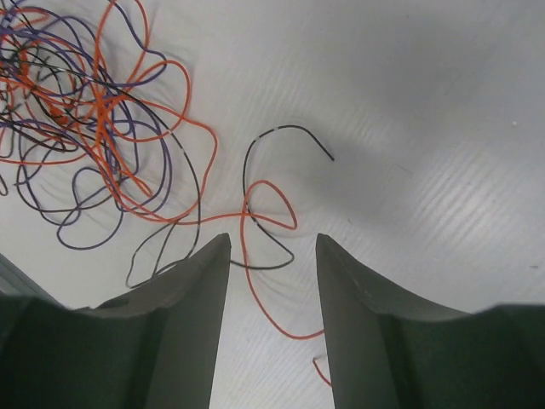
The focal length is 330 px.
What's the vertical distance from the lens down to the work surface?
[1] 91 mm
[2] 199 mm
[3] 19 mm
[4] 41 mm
[2]
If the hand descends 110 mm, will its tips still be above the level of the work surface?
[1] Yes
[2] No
[2]
